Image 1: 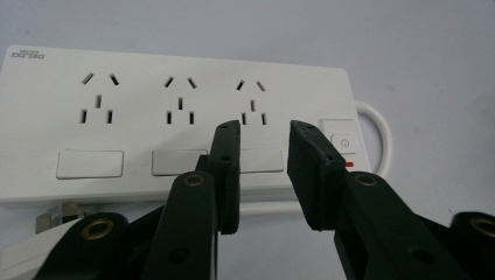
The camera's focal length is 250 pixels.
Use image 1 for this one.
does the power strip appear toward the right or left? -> Left
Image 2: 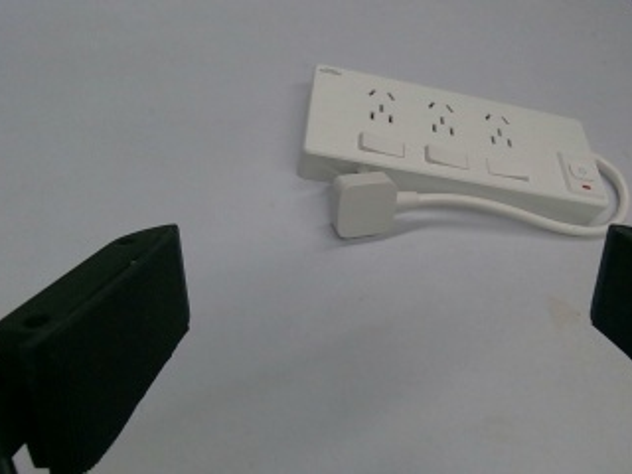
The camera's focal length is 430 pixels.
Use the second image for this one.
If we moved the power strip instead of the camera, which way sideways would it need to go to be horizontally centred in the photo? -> Left
